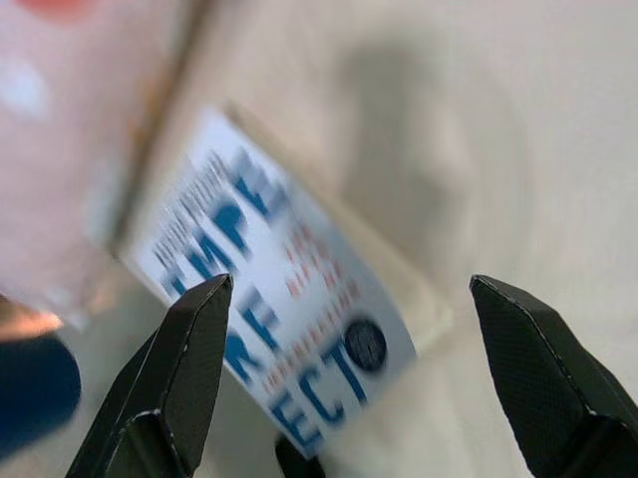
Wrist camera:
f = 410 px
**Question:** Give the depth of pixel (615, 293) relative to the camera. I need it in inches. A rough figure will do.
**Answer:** 7 inches

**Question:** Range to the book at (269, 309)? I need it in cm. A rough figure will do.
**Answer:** 24 centimeters

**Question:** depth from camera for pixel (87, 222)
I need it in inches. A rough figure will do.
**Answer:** 11 inches

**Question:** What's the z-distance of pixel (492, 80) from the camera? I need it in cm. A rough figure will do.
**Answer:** 23 centimeters

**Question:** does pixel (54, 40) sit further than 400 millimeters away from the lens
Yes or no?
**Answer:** No

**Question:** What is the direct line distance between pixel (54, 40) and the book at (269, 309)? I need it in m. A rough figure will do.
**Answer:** 0.19 meters

